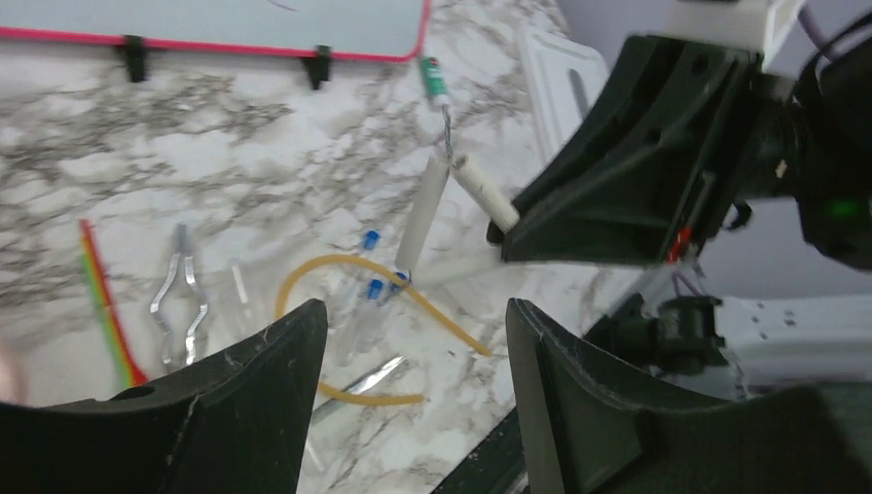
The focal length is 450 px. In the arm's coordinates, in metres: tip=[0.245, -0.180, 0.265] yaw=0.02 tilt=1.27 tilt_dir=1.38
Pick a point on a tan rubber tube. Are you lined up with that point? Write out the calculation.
Tan rubber tube: at (364, 400)
Where the gripper would land if lowered straight down: (246, 363)
Error right in the picture ≈ 0.099 m
Error up in the picture ≈ -0.027 m
Picture right, in the arm's axes = (cos(yaw), sin(yaw)) = (cos(0.02), sin(0.02)) = (1.000, 0.020)
Picture up, in the arm's axes = (-sin(yaw), cos(yaw)) = (-0.020, 1.000)
Move = error right × picture right + error up × picture up = 0.099 × (1.000, 0.020) + (-0.027) × (-0.020, 1.000) = (0.100, -0.025) m
Goal = tip + move = (0.245, -0.180) + (0.100, -0.025) = (0.345, -0.205) m
Distance to move = √(0.100² + (-0.025)²) = 0.103 m
Lined up (within 0.02 m)? 0.103 ≥ 0.02, so no
